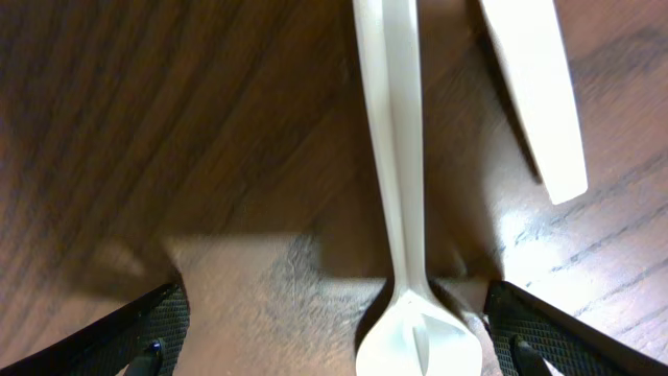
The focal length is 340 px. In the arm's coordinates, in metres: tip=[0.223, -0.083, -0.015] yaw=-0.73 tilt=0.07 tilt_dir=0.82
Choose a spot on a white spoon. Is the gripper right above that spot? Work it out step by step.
White spoon: at (419, 343)
Spot straight below the gripper: (330, 304)
Error right in the image ≈ 0.026 m
Error up in the image ≈ -0.012 m
Image right, in the arm's axes = (cos(yaw), sin(yaw)) = (cos(-0.73), sin(-0.73)) = (0.745, -0.667)
Image up, in the arm's axes = (-sin(yaw), cos(yaw)) = (0.667, 0.745)
Move = error right × image right + error up × image up = 0.026 × (0.745, -0.667) + (-0.012) × (0.667, 0.745) = (0.011, -0.026) m
Target = tip + move = (0.223, -0.083) + (0.011, -0.026) = (0.234, -0.109) m
Distance to move = √(0.011² + (-0.026)²) = 0.028 m
Lined up (within 0.02 m)? 0.028 ≥ 0.02, so no
